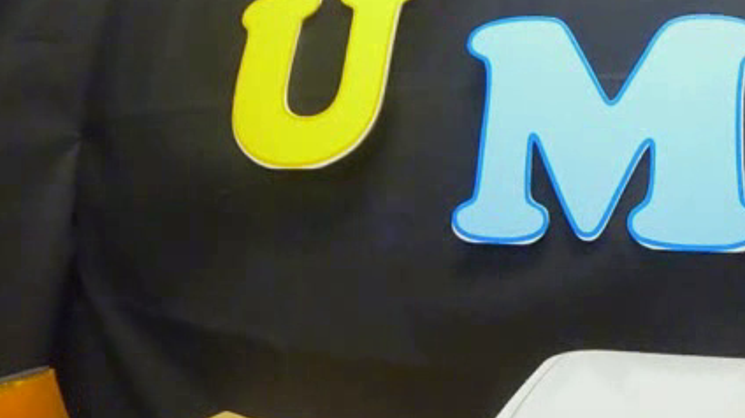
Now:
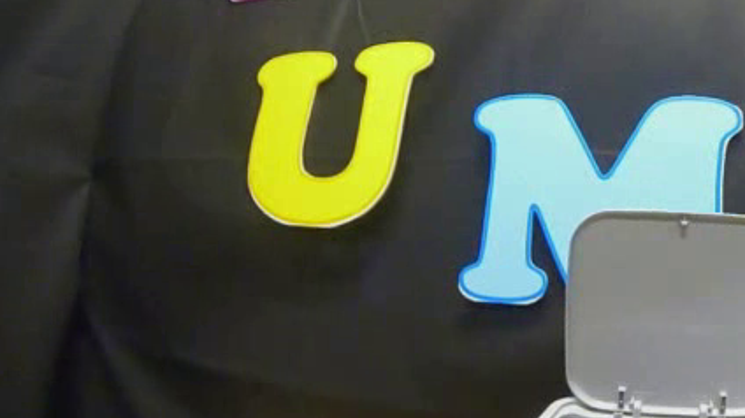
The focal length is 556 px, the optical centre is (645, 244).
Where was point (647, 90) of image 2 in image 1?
[657, 10]
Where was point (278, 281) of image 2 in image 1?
[265, 231]
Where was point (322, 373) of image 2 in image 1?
[313, 327]
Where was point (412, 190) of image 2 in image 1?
[402, 124]
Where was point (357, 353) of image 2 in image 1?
[348, 305]
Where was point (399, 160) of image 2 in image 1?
[388, 93]
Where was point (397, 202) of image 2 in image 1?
[387, 138]
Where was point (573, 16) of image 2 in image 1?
out of view
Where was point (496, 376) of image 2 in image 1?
[496, 324]
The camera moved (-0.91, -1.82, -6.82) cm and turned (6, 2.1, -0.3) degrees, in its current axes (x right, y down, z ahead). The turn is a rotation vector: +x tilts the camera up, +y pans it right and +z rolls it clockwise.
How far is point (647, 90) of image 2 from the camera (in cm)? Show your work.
In image 1: (657, 10)
Lens distortion: too large to triangulate
Estimated depth ≈ 68.8 cm
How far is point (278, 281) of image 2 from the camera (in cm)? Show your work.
In image 1: (265, 231)
Lens distortion: too large to triangulate
Estimated depth ≈ 68.3 cm
